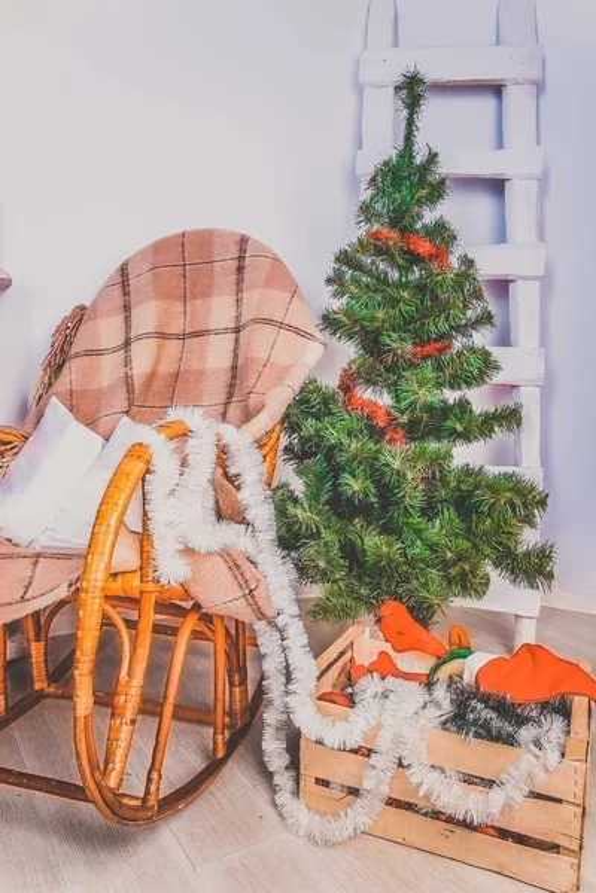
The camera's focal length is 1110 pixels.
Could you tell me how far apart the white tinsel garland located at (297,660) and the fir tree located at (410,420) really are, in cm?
56.9 cm.
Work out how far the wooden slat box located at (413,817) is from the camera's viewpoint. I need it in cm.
204.7 cm.
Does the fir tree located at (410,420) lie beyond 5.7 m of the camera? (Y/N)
N.
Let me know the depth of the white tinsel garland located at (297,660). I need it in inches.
84.8 in.
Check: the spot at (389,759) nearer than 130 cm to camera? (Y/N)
N.
